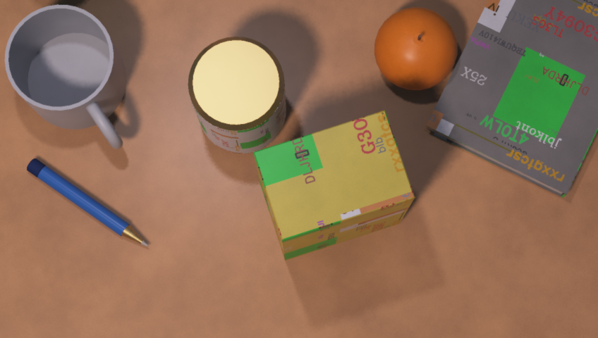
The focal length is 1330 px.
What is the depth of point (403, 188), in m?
0.953
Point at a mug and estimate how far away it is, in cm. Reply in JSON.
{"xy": [67, 69], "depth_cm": 112.7}
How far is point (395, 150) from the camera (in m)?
0.958
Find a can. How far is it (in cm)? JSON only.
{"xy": [238, 94], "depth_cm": 101.5}
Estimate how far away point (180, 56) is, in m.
1.133
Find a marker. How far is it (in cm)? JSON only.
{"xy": [83, 201], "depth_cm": 110.1}
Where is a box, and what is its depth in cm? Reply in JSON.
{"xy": [334, 184], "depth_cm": 95.4}
